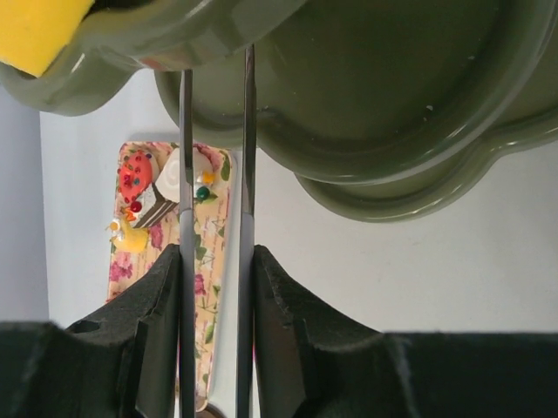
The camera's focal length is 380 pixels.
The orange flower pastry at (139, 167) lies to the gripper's left.
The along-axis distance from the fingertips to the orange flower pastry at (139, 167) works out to 9.8 inches.
